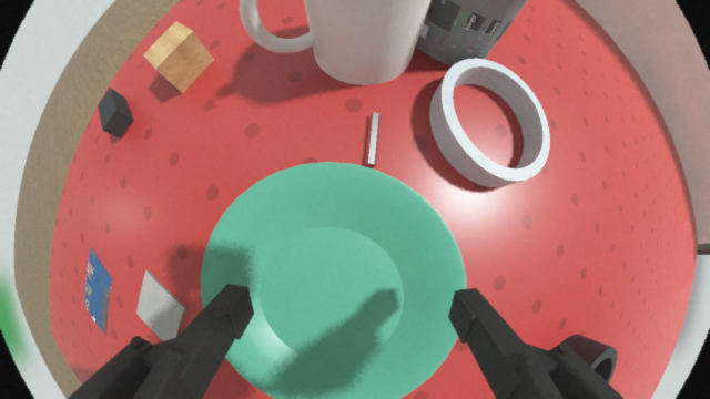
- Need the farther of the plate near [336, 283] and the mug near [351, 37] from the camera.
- the plate
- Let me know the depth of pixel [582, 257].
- 0.138 m
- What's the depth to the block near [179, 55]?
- 0.120 m
